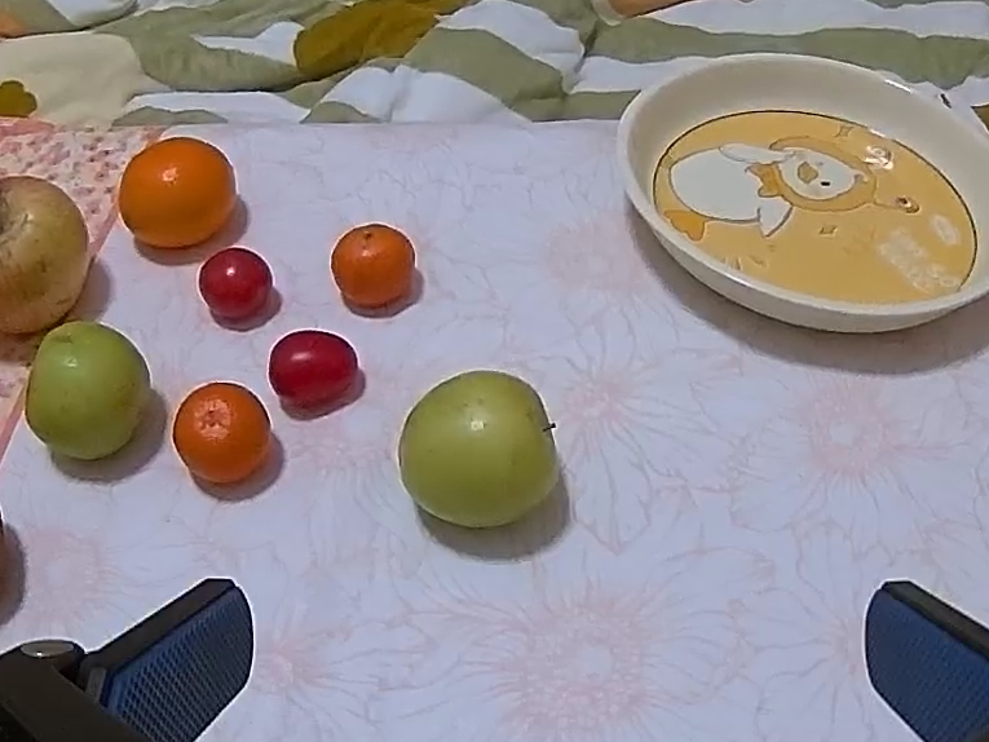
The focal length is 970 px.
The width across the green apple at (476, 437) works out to 5.2 cm.
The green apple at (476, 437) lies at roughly 31.4 cm from the camera.
